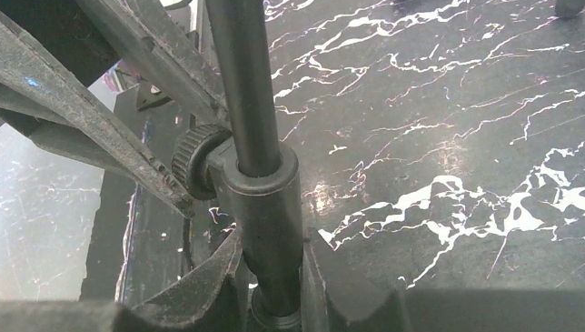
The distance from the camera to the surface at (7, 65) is 92 millimeters.
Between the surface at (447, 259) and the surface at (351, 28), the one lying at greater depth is the surface at (351, 28).
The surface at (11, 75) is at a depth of 93 millimeters.
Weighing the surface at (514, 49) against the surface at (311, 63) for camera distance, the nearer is the surface at (514, 49).
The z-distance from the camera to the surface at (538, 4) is 348 millimeters.
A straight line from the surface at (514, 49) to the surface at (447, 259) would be 190 millimeters long.
